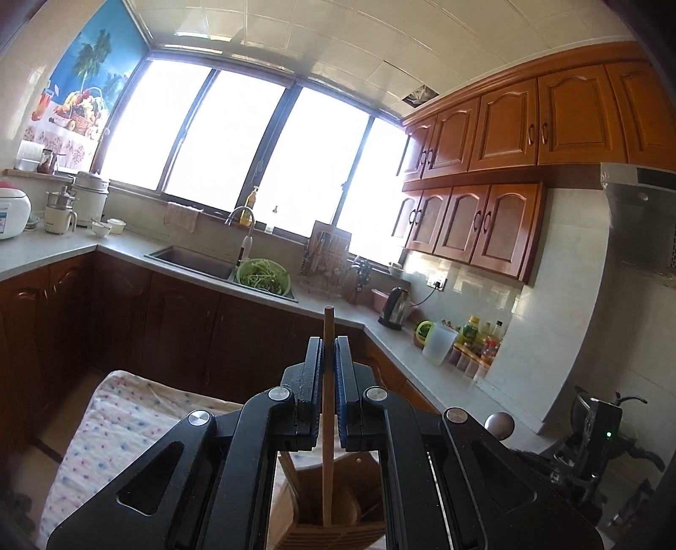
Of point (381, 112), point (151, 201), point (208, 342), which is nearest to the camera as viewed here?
point (208, 342)

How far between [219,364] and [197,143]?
151.5cm

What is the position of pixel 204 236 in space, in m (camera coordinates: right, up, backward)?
(-0.764, 0.261, -1.514)

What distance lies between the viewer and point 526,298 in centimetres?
78.6

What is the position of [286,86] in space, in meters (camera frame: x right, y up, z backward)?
(-0.290, 1.436, -1.566)

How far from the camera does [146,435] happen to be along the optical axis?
29.4 cm

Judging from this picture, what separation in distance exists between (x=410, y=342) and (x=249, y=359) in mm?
796

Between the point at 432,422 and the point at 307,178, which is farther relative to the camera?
the point at 307,178

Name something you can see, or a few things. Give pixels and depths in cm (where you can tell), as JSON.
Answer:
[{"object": "floral cloth", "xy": [110, 427]}, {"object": "spoon", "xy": [500, 423]}, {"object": "wooden chopstick", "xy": [328, 427], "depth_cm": 10.5}, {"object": "wooden holder", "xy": [339, 522]}]

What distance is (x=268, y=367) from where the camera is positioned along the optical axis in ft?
4.03

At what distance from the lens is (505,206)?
92.3 cm

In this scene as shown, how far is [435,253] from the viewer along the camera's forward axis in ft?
4.38

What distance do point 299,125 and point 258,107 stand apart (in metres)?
0.34

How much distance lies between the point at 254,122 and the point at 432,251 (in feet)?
4.96

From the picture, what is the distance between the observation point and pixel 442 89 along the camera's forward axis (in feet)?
3.89

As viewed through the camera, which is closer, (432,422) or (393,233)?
(432,422)

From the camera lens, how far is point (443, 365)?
1026 millimetres

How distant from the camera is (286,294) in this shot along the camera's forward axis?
1.35 meters
